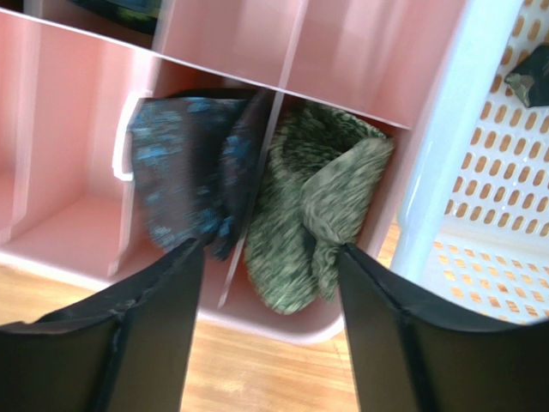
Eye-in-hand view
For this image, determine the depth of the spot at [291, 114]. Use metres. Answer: 0.18 m
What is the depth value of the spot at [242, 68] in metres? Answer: 0.22 m
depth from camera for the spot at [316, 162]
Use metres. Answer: 0.17 m
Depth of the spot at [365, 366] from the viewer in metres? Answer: 0.10 m
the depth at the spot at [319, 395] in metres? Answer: 0.31 m
